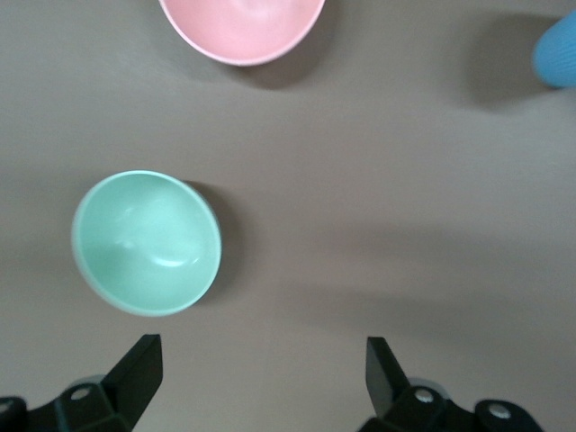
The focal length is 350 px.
which side of the image does the pink bowl at (x=241, y=28) need to move toward to line up with the gripper?
A) right
B) left
A)
To steer the gripper away from the pink bowl at (x=241, y=28), which vertical direction in the image is correct?
A) down
B) up
A)
To place the blue cup at (x=558, y=49) at the pink bowl at (x=241, y=28), which direction across the image would it travel, left or right?
A) left
B) right
A)
